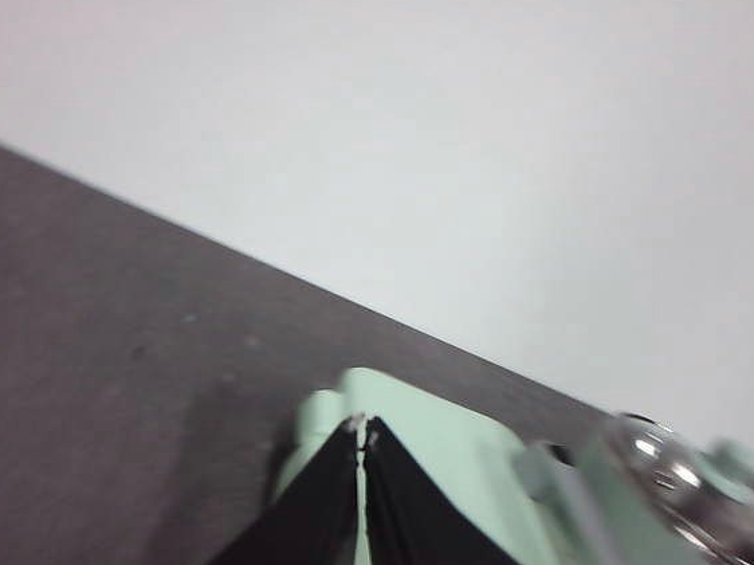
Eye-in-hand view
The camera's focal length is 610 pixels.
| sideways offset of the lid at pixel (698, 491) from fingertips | right: 24 cm |
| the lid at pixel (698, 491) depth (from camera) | 43 cm |
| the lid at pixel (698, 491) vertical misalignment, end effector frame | down: 21 cm |
